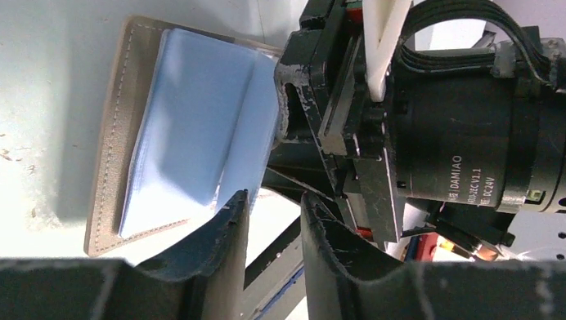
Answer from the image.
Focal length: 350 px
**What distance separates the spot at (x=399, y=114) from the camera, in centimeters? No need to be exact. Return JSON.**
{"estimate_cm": 12}

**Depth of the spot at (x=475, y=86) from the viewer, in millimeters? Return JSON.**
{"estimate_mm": 111}

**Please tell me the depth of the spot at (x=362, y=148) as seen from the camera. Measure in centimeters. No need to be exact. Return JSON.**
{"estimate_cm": 10}

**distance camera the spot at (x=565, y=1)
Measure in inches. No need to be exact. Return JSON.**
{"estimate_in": 19}

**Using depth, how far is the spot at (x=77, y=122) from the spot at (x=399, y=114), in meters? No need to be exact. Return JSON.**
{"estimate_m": 0.12}

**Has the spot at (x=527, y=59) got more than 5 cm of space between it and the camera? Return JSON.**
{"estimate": true}

